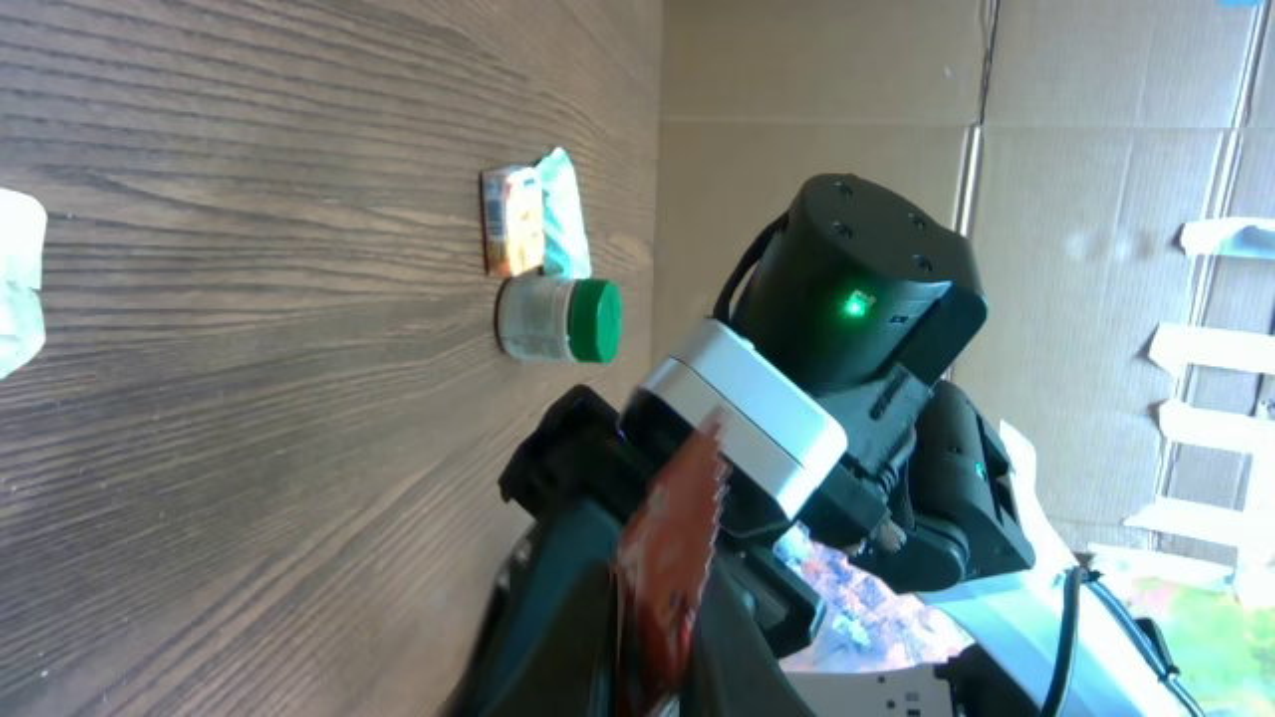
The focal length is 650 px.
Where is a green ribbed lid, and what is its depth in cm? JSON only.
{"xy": [594, 317], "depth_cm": 47.8}
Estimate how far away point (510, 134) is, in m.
0.507
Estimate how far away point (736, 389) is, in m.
0.137
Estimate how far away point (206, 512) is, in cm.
26.2
